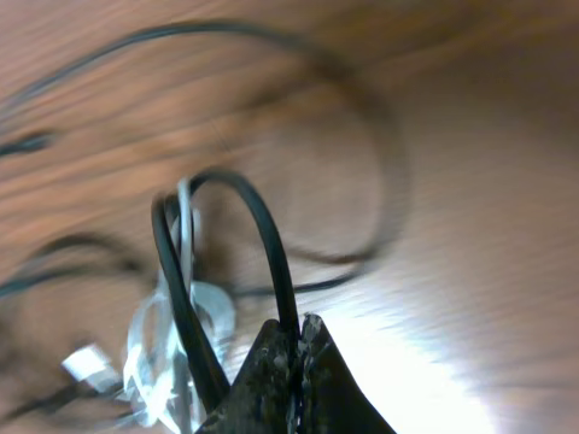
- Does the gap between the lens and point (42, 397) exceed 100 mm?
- yes
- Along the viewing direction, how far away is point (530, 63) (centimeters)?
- Roughly 20.0 cm.
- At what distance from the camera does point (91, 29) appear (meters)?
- About 0.240 m from the camera.
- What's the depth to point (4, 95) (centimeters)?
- Roughly 25.3 cm.
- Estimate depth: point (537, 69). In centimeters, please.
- Somewhere near 19.9 cm.
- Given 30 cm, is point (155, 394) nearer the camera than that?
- yes
